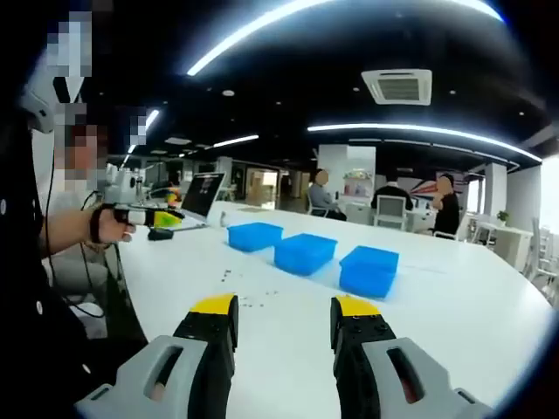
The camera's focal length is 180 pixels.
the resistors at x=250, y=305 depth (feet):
1
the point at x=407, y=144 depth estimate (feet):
13
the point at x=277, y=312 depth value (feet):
1
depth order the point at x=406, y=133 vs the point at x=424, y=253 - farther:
point at x=406, y=133
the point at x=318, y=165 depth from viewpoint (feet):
15
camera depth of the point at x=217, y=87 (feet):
8
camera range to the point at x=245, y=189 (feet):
15
